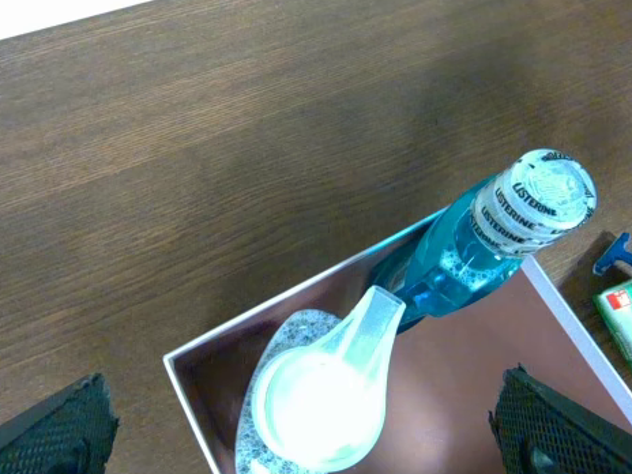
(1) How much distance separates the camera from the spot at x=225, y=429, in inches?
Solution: 10.7 inches, roughly.
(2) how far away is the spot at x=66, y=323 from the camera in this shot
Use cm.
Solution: It's 28.2 centimetres away.
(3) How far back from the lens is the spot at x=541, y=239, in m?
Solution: 0.157 metres or so.
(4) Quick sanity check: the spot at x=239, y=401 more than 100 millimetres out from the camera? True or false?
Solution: true
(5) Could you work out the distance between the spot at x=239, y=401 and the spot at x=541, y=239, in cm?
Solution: Best guess: 20.6 centimetres.
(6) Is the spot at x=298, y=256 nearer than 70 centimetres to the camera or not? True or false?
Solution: true
